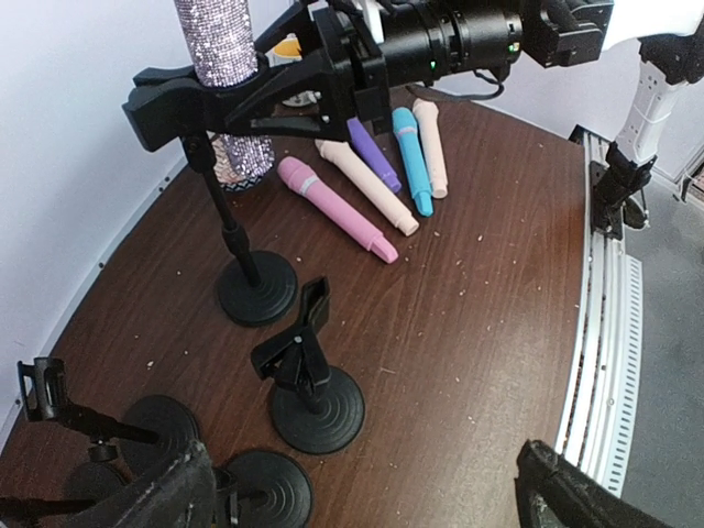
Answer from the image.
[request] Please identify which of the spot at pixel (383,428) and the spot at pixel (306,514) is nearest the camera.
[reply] spot at pixel (306,514)
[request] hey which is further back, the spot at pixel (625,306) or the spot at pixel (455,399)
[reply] spot at pixel (625,306)
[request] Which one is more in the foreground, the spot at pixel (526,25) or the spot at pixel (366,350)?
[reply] spot at pixel (526,25)
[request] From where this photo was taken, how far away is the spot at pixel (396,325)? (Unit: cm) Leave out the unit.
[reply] 47.4
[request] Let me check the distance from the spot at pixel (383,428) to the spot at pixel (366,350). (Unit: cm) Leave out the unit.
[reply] 9.9
